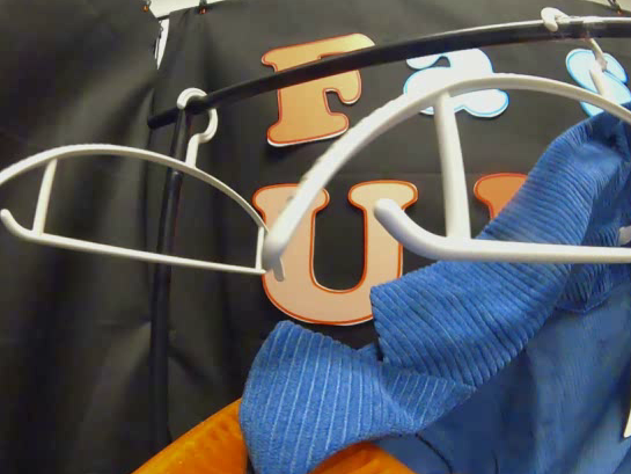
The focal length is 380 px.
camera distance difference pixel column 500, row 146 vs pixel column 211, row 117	29.7 centimeters
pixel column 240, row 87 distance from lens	30.6 centimeters
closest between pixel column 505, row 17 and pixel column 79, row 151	pixel column 79, row 151
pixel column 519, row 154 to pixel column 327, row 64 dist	55.0 centimeters
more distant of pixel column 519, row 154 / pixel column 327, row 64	pixel column 519, row 154
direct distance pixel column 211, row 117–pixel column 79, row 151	17.4 centimeters
